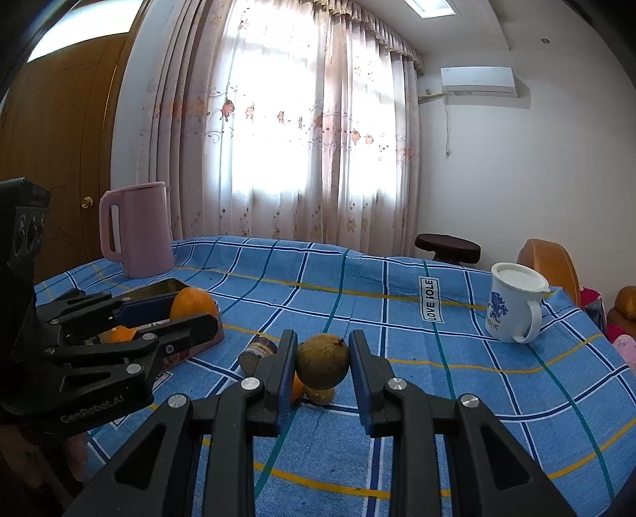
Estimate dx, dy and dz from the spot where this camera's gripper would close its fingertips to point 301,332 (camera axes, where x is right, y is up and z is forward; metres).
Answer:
(-0.026, -0.039, 0.180)

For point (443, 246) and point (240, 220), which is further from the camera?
point (443, 246)

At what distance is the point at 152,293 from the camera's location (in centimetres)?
31.9

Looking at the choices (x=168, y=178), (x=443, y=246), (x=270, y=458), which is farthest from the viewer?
(x=443, y=246)

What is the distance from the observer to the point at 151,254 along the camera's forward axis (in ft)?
1.510

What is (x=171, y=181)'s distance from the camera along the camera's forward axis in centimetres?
91.8

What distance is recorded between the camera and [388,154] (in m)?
1.932

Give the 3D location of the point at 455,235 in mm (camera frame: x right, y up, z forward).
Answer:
(1372, 389, 2201)

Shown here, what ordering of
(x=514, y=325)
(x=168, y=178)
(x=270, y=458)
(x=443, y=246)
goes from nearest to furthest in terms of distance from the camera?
(x=270, y=458) < (x=514, y=325) < (x=168, y=178) < (x=443, y=246)

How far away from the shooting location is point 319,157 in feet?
4.546

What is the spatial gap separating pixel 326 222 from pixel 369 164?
2.198 ft

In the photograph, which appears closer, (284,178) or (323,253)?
(323,253)

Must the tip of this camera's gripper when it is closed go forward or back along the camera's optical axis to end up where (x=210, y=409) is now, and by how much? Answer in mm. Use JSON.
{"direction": "back", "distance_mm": 61}

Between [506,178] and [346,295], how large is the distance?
2.318 m

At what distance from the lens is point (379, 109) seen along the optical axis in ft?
5.575

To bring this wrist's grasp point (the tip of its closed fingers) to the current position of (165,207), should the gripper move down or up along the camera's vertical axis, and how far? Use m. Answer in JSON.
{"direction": "up", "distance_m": 0.194}

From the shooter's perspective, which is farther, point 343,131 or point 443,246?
point 443,246

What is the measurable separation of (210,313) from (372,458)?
158 millimetres

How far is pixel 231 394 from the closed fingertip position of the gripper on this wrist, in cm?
6.6

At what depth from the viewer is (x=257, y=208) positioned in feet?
4.358

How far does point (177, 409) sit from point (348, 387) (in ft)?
0.612

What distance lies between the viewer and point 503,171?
1.669 m

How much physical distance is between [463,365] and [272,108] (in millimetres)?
1445

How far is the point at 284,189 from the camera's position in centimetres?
137.2

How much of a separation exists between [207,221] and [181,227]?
14.1 centimetres

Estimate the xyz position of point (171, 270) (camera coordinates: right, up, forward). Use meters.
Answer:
(-0.358, 0.008, 0.506)

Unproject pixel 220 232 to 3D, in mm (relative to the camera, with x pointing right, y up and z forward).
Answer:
(-515, 213, 1162)
